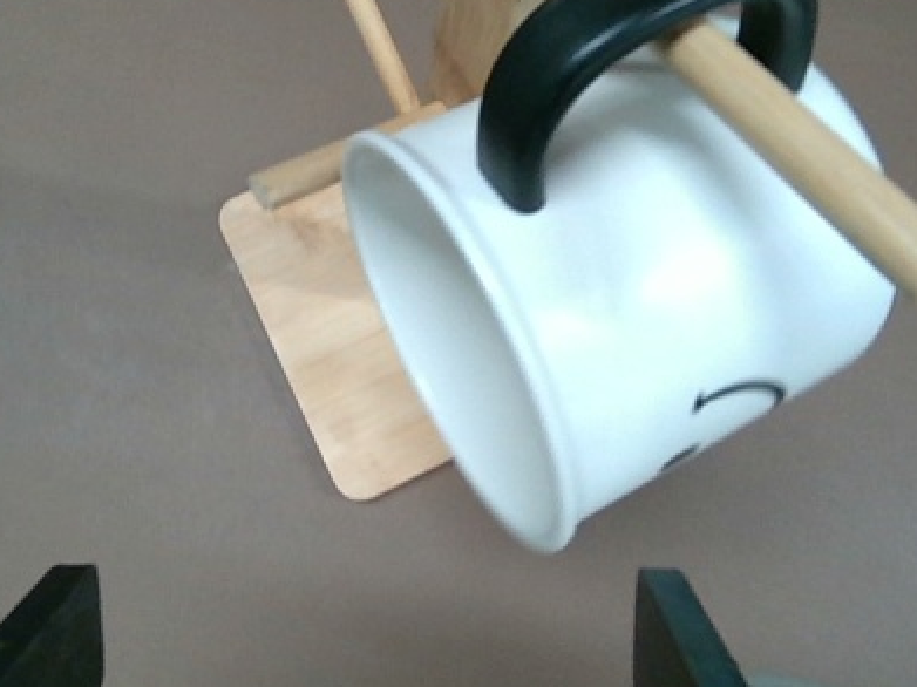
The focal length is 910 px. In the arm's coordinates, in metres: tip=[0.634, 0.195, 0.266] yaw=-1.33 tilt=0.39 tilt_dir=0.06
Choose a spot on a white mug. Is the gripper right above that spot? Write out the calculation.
White mug: pixel (587, 336)
Spot straight below the gripper: (366, 575)
Offset right in the image ≈ 0.035 m
Offset up in the image ≈ 0.044 m
Image right, in the arm's axes = (cos(yaw), sin(yaw)) = (cos(-1.33), sin(-1.33)) = (0.238, -0.971)
Image up, in the arm's axes = (-sin(yaw), cos(yaw)) = (0.971, 0.238)
Move = offset right × image right + offset up × image up = 0.035 × (0.238, -0.971) + 0.044 × (0.971, 0.238) = (0.051, -0.024) m
New position = tip + move = (0.634, 0.195) + (0.051, -0.024) = (0.685, 0.171) m
Distance to move = √(0.051² + (-0.024)²) = 0.056 m
Lined up (within 0.02 m)? 0.056 ≥ 0.02, so no
